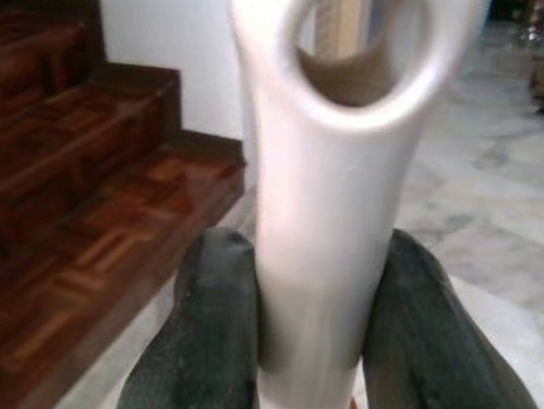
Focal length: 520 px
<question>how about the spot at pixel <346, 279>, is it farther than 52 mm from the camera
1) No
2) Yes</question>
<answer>2</answer>
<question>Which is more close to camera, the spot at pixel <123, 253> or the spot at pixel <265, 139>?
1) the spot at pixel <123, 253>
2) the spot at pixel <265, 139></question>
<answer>2</answer>
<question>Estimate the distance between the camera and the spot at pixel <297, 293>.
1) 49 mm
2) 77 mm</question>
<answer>2</answer>
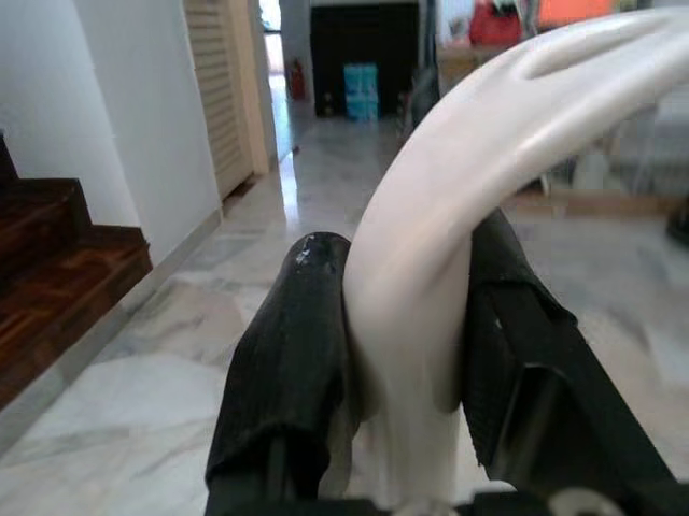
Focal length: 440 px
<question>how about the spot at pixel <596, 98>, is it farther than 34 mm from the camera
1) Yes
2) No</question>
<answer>1</answer>
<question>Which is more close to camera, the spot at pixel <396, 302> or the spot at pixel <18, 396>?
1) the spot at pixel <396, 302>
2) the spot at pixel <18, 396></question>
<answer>1</answer>
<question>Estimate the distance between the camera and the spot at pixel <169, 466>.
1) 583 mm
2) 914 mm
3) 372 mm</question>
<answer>2</answer>
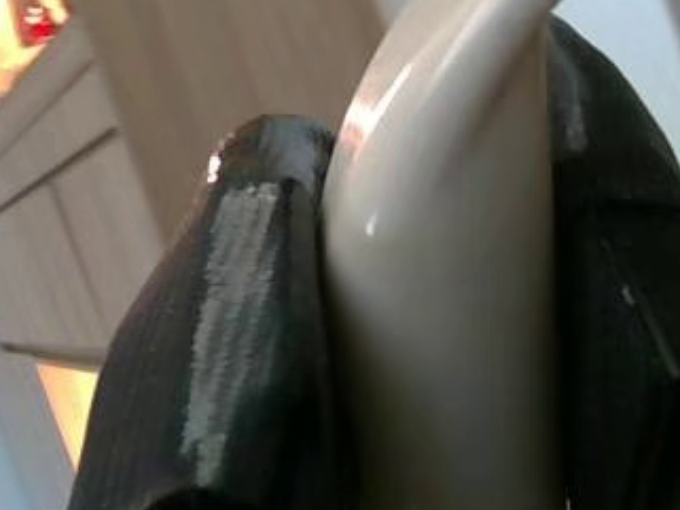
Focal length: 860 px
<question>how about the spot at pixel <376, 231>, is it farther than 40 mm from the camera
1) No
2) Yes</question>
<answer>2</answer>
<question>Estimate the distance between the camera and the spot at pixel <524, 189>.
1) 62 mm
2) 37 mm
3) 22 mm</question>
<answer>1</answer>
